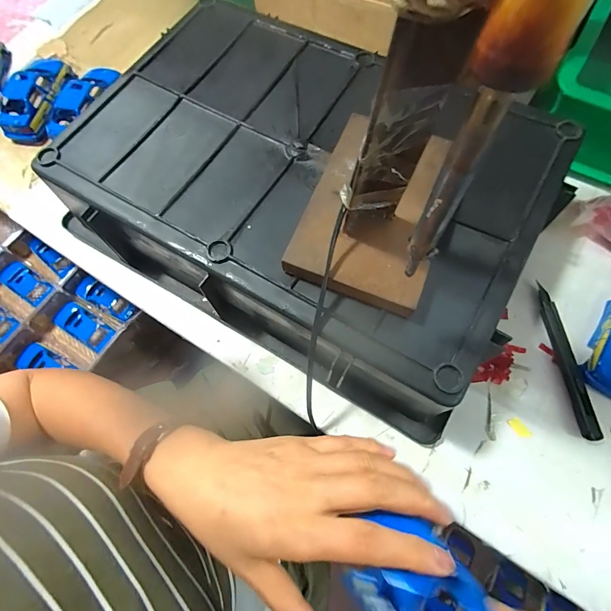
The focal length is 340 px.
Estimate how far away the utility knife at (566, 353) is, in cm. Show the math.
Edges: (537, 283), (596, 441)
Physical span across the line of sight ≈ 15.4 cm
Span in the image = √((596 − 537)² + (441 − 283)²) = 169 px
Distance = focal length × physical span ÷ span in the image = 340 × 15.4 ÷ 169 = 31.0 cm
